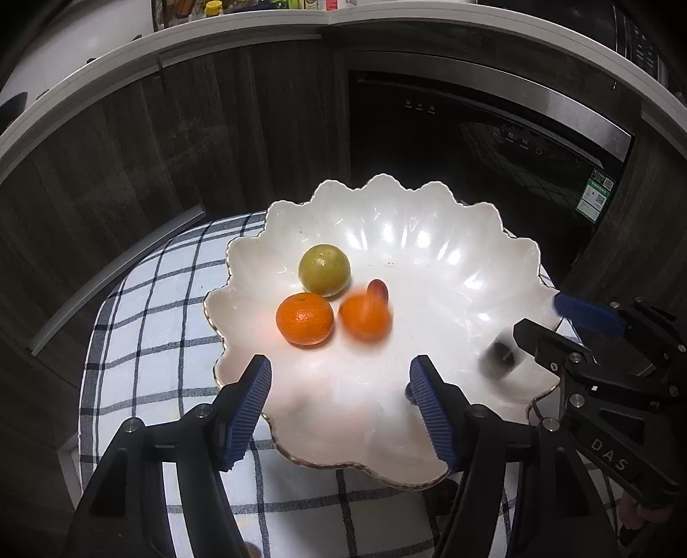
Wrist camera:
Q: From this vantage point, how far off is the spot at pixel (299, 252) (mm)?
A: 262 millimetres
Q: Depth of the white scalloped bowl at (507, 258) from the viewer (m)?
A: 0.219 metres
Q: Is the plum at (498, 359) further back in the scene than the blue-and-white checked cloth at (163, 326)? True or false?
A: False
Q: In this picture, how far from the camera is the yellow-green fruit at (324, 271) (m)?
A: 0.225 metres
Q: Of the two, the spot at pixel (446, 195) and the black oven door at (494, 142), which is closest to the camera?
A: The spot at pixel (446, 195)
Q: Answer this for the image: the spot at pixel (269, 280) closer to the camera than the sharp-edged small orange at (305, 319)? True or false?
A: False
